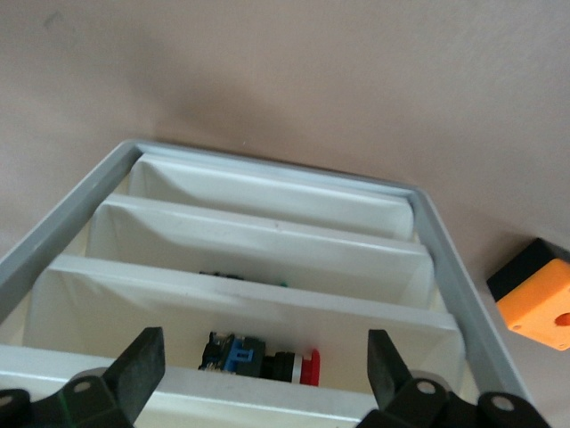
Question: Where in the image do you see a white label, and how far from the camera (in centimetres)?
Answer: white label not visible

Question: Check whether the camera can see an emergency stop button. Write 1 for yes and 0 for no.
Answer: 1

